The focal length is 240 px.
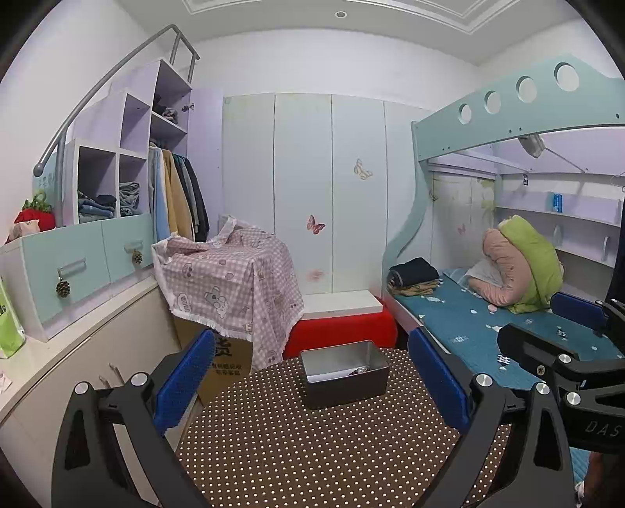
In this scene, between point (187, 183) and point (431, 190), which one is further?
point (431, 190)

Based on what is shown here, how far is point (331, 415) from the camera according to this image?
1.128 ft

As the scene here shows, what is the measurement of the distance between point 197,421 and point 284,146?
160.5 centimetres

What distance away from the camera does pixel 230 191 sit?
5.062ft

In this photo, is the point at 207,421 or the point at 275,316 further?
the point at 275,316

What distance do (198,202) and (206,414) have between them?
1.310 meters

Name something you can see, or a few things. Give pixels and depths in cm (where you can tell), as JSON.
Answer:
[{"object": "dotted table", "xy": [313, 449], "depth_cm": 27.4}, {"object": "grey tin", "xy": [344, 373]}]

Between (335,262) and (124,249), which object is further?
(335,262)

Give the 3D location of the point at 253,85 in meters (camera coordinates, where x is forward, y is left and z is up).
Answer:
(1.375, 0.436, 1.285)

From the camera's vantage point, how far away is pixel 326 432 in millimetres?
308

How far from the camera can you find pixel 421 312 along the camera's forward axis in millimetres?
1276

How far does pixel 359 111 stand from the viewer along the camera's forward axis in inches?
58.77

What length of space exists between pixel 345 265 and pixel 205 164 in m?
1.225

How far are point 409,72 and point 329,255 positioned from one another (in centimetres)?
170.0

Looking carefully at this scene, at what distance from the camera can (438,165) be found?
1.573 meters

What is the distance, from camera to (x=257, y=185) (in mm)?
1558

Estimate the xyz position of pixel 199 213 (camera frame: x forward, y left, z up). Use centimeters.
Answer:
(134.8, 70.1, 30.1)

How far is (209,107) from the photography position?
131.4 centimetres
